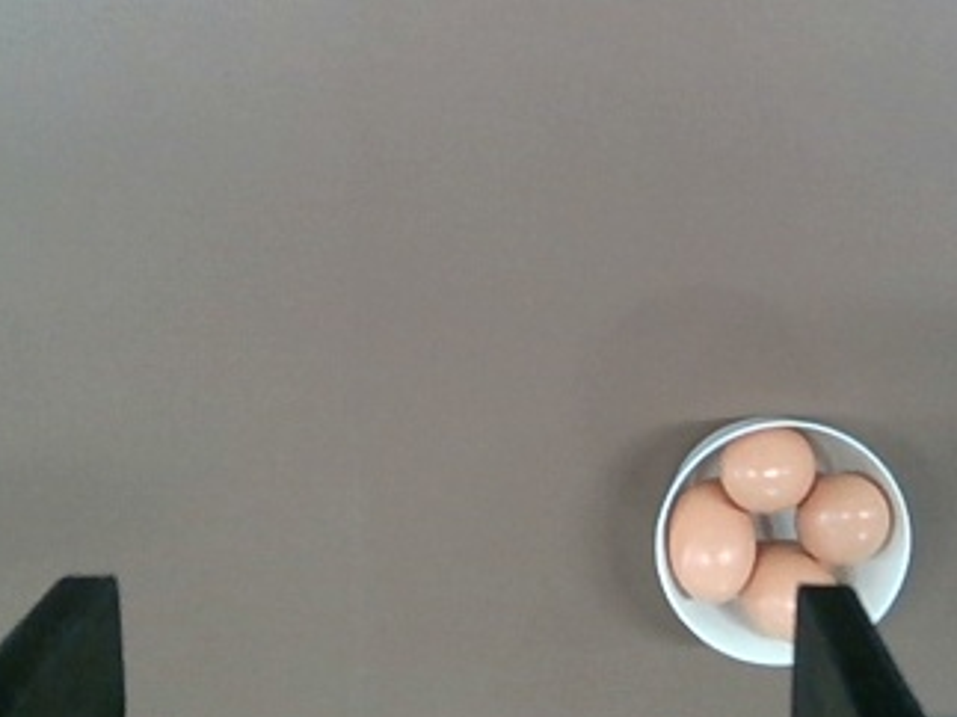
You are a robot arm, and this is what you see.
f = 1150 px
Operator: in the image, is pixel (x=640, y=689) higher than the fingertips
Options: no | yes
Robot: no
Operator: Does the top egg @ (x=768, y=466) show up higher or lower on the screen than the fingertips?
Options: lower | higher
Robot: higher
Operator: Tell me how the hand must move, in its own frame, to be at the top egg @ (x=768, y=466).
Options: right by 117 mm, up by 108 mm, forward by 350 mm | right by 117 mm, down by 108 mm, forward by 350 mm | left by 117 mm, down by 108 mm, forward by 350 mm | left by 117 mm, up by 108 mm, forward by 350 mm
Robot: right by 117 mm, down by 108 mm, forward by 350 mm
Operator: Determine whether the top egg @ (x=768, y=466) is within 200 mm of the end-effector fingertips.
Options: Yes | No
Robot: No
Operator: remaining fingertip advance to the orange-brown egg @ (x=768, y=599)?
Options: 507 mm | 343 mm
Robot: 343 mm
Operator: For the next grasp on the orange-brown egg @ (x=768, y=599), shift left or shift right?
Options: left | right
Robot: right
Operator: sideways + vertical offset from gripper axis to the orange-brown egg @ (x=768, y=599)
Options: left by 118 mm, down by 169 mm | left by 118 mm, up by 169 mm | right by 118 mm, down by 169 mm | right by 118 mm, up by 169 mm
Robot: right by 118 mm, down by 169 mm
